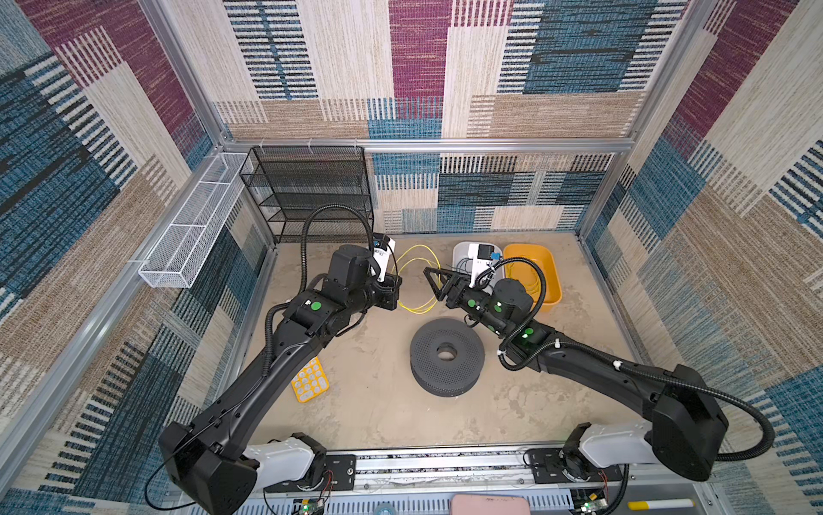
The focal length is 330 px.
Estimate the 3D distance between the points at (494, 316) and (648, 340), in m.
0.644
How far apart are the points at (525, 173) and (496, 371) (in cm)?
65.4
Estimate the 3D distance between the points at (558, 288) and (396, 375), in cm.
55.7
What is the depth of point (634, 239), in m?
1.002
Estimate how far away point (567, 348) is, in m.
0.549
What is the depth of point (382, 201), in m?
1.162
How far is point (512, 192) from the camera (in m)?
1.157
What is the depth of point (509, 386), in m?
0.872
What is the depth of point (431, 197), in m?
1.159
